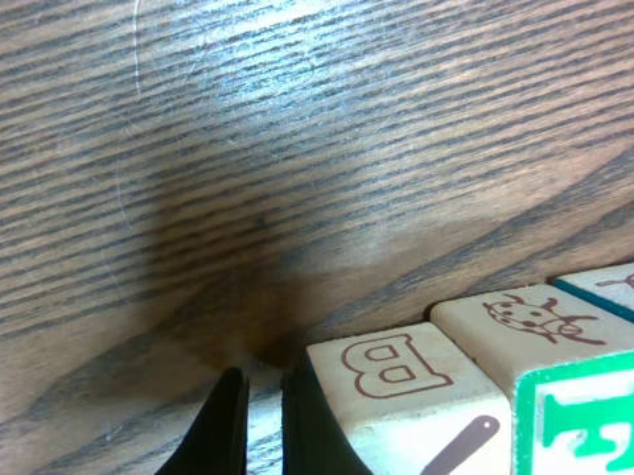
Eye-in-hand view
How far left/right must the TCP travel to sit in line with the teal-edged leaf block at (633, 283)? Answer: 8.0 centimetres to the right or so.
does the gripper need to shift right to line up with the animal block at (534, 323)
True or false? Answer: True.
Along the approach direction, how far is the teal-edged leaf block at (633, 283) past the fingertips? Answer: I'd say 0.7 centimetres.
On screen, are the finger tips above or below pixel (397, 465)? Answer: In the picture, the finger tips are above pixel (397, 465).
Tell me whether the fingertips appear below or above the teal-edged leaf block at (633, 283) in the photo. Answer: In the photo, the fingertips are below the teal-edged leaf block at (633, 283).
